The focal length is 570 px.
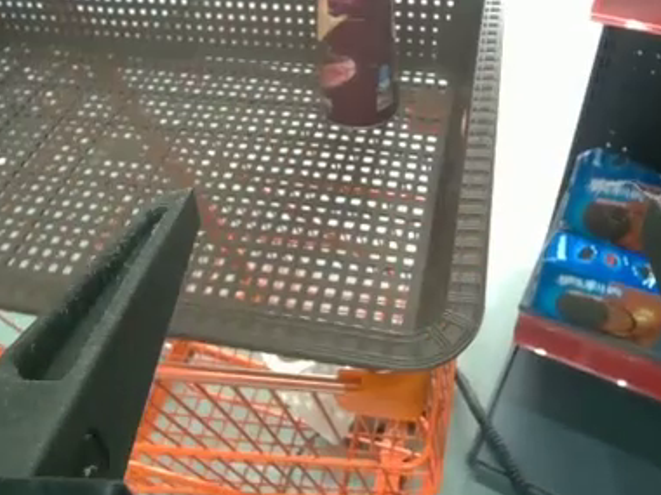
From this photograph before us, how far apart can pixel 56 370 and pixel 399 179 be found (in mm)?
338

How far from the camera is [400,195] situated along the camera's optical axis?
397 millimetres

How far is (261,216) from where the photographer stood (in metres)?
0.402

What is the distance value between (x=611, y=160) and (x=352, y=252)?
464 millimetres

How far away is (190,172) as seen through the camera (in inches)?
17.35

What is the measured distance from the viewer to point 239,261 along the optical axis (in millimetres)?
379

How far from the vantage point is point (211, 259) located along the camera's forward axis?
38.1 cm

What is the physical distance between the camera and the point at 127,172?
17.68 inches

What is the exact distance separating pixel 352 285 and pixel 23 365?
0.278m

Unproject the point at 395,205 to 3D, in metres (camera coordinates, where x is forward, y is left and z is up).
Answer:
(0.392, -0.046, 0.029)

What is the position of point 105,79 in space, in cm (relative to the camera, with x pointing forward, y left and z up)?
(52.8, 20.2, 15.3)

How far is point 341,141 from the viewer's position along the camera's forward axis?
17.30 inches

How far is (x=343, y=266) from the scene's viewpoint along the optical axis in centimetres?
36.7

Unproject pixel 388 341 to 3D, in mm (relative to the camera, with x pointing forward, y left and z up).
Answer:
(267, -28, -44)

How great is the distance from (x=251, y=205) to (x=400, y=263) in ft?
0.387

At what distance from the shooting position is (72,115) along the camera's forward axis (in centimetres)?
50.1
